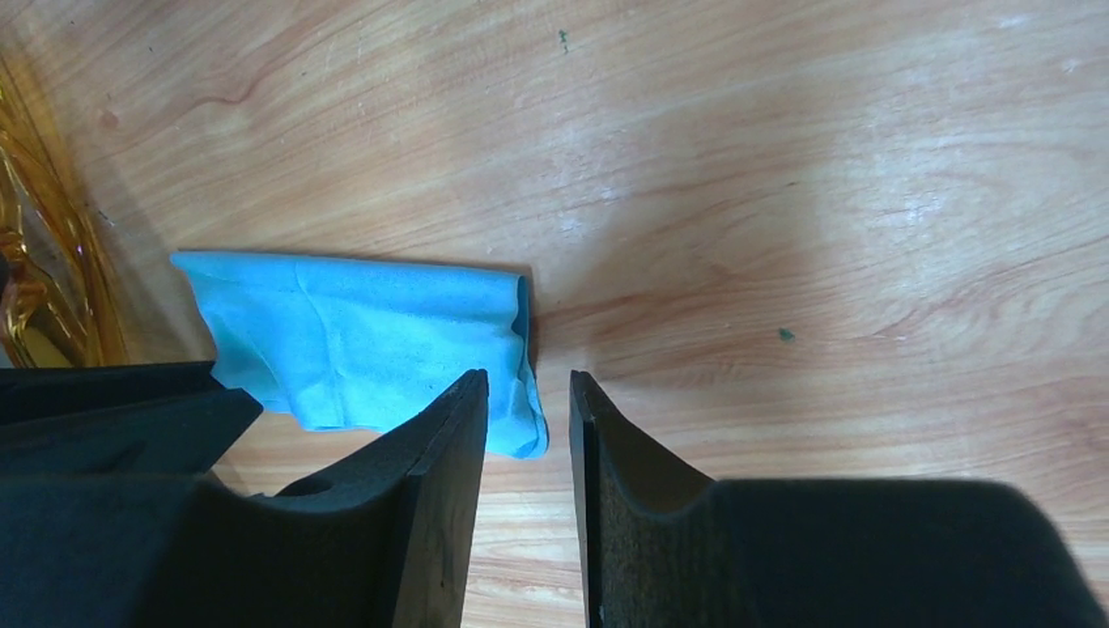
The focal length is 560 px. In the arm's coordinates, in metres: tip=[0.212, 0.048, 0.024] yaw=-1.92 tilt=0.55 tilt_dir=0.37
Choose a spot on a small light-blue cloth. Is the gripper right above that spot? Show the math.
Small light-blue cloth: at (348, 336)
Where the gripper would land: (544, 362)
Offset right in the picture ~ -0.066 m
Offset up in the picture ~ -0.003 m
Picture right, in the arm's axes = (cos(yaw), sin(yaw)) = (cos(-1.92), sin(-1.92)) = (-0.342, -0.940)
Picture up, in the arm's axes = (-sin(yaw), cos(yaw)) = (0.940, -0.342)
Move = offset right * picture right + offset up * picture up = -0.066 * (-0.342, -0.940) + (-0.003) * (0.940, -0.342) = (0.020, 0.063) m
Goal = tip + move = (0.212, 0.048) + (0.020, 0.063) = (0.232, 0.111) m
Distance to move = sqrt(0.020**2 + 0.063**2) = 0.066 m
Lined up (within 0.02 m)? 0.066 >= 0.02, so no
